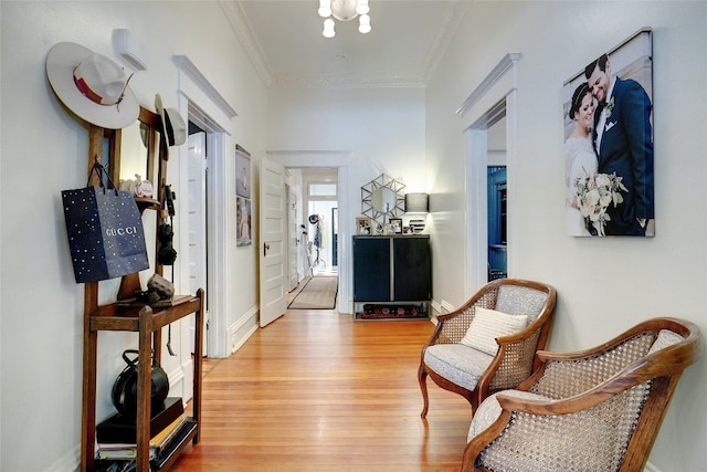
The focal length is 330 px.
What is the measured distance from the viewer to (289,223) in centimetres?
679

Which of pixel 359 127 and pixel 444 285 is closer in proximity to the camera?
pixel 444 285

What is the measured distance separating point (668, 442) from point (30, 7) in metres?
2.87

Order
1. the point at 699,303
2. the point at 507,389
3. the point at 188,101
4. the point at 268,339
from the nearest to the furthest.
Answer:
the point at 699,303 < the point at 507,389 < the point at 188,101 < the point at 268,339

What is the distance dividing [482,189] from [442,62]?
1885 mm

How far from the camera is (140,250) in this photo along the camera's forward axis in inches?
60.8

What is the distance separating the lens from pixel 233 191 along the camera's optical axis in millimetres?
3387

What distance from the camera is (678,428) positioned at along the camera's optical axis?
1204mm

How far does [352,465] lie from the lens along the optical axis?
170cm

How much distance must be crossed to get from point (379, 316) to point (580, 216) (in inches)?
126

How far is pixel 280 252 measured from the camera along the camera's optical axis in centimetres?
461

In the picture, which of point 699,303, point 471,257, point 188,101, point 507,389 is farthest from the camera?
point 471,257

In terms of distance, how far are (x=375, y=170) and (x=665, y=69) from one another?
372cm

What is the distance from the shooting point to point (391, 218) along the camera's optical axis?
470cm

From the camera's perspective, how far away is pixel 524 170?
2230 mm

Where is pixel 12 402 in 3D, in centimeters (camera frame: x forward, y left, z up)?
(114, 117, -57)

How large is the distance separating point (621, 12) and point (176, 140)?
235 cm

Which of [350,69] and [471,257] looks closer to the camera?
[471,257]

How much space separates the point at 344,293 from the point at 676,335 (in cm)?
394

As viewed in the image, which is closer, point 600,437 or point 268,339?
point 600,437

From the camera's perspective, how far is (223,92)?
311cm

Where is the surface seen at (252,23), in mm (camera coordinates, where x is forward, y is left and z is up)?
(3518, 1073, 2251)

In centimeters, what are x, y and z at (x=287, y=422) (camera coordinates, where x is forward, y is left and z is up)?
(207, 41, -117)
